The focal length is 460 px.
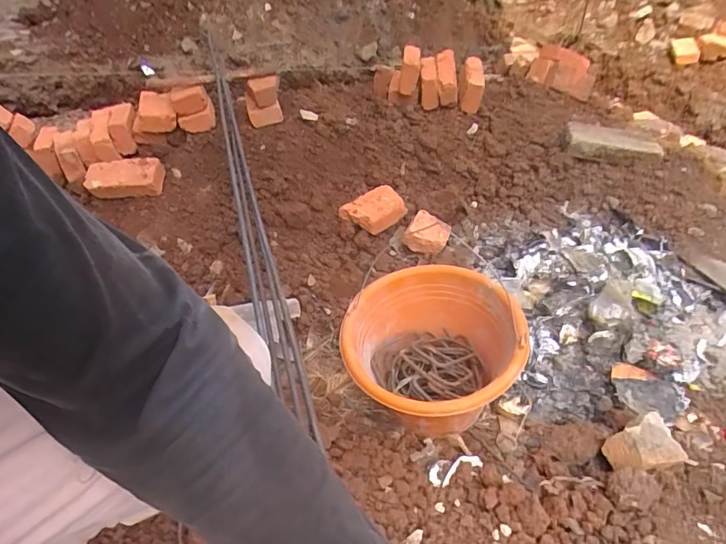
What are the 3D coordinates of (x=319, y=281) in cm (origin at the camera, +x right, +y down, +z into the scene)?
(-8.5, 1.9, 90.6)

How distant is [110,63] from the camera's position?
159.3 centimetres

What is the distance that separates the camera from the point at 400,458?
0.651 meters

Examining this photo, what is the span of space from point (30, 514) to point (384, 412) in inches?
20.25

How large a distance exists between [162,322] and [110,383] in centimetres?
4.0

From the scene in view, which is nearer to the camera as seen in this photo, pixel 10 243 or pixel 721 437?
pixel 10 243

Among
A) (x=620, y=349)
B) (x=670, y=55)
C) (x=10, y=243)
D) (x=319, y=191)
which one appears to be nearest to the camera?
(x=10, y=243)

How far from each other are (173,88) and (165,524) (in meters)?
0.883

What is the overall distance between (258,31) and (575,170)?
1.153 m

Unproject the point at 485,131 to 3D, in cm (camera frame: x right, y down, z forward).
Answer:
(29.3, -33.7, 110.7)

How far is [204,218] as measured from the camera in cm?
98.9

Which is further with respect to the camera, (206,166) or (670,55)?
(670,55)

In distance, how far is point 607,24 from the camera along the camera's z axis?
1.792 meters

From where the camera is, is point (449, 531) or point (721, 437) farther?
point (721, 437)

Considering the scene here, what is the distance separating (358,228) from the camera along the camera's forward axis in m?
0.939

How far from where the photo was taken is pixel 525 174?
1.046 meters

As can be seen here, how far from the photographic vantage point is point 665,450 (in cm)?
60.7

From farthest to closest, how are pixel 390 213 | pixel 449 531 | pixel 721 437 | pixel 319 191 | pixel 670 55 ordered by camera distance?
pixel 670 55, pixel 319 191, pixel 390 213, pixel 721 437, pixel 449 531

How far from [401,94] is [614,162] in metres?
0.515

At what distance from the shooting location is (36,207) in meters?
0.216

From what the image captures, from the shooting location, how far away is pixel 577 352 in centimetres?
79.5

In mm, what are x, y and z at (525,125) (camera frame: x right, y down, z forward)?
(400, -361, 1133)

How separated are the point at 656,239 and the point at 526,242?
28.0 centimetres
